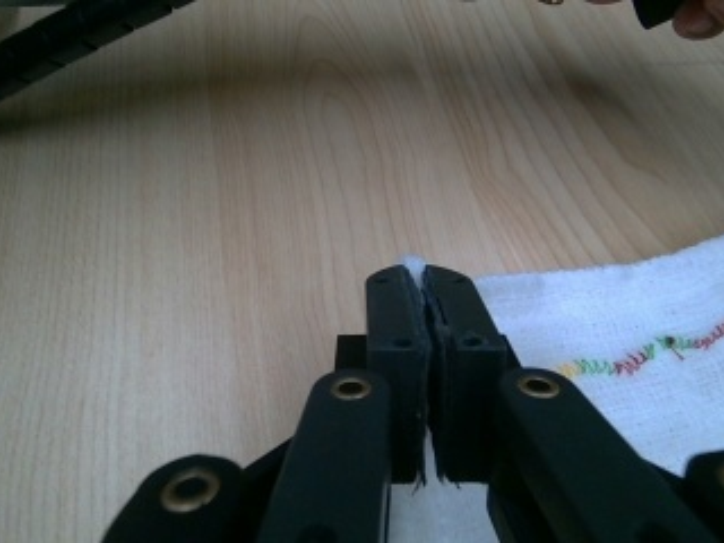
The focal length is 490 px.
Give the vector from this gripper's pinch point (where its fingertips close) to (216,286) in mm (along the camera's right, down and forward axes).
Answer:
(-56, -2, 38)

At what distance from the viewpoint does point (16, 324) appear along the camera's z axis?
0.449ft

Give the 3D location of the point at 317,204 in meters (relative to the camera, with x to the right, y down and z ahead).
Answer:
(-0.015, -0.023, 0.170)

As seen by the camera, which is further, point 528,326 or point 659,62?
point 659,62

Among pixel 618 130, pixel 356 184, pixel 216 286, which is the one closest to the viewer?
pixel 216 286

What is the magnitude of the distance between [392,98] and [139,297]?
0.408 feet

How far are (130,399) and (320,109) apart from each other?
4.87 inches

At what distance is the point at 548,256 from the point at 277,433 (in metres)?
0.108

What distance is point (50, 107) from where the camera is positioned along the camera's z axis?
0.177 m

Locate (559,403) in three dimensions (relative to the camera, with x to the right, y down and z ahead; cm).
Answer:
(2.6, 1.7, 6.4)

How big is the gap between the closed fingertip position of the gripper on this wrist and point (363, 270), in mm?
49

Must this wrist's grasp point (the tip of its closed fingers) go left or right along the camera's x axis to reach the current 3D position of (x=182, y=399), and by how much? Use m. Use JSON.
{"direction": "left", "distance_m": 0.060}

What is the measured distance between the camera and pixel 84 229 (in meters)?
0.154

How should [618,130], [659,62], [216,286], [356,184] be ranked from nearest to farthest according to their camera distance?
[216,286] < [356,184] < [618,130] < [659,62]

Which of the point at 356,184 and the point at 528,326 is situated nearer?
the point at 528,326

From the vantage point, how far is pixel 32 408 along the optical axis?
127 millimetres

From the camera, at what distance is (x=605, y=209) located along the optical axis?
0.186 metres

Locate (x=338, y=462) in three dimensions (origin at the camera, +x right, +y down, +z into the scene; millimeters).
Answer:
(-3, 21, 55)

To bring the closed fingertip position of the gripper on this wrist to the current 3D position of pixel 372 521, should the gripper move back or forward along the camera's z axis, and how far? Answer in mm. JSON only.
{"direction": "back", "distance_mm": 65}

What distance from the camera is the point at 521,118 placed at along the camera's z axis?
0.206m

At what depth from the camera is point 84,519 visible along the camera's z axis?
0.116 metres

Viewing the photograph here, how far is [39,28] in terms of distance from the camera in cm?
15.1

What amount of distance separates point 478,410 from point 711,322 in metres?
0.121

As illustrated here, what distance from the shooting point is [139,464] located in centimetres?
12.3

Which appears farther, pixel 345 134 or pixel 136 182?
pixel 345 134

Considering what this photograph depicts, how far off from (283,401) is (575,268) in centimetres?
10.7

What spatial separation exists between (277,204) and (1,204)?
0.277ft
